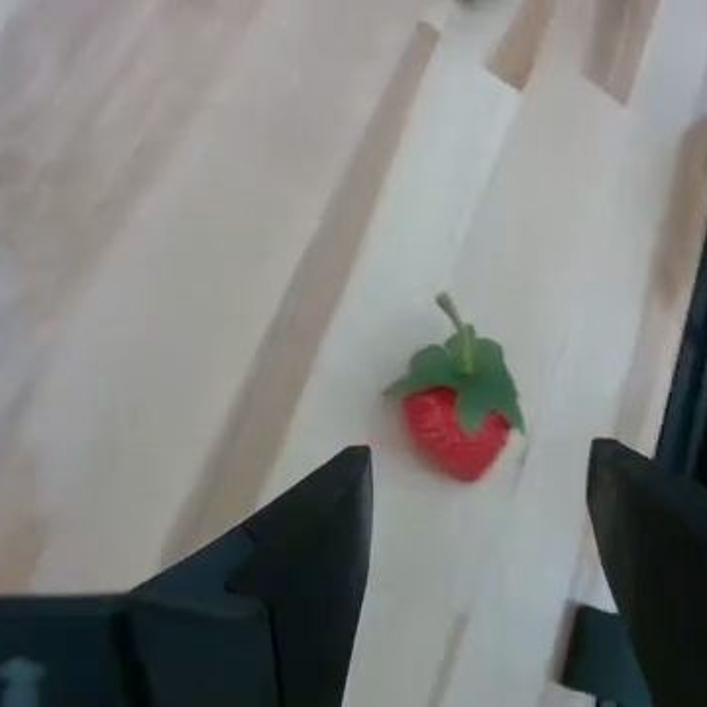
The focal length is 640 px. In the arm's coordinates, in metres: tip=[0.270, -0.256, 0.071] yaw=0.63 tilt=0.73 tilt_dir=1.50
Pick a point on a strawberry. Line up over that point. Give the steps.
Strawberry: at (454, 389)
Where the gripper would land: (319, 475)
Gap right in the image ~ 0.025 m
Gap up in the image ~ 0.021 m
Image right, in the arm's axes = (cos(yaw), sin(yaw)) = (cos(0.63), sin(0.63)) = (0.808, 0.589)
Image up, in the arm's axes = (-sin(yaw), cos(yaw)) = (-0.589, 0.808)
Move = gap right * image right + gap up * image up = 0.025 * (0.808, 0.589) + 0.021 * (-0.589, 0.808) = (0.008, 0.032) m
New position = tip + move = (0.270, -0.256) + (0.008, 0.032) = (0.278, -0.224) m
Length of the move = sqrt(0.008**2 + 0.032**2) = 0.033 m
Lined up before the move (within 0.02 m)? 0.033 >= 0.02, so no
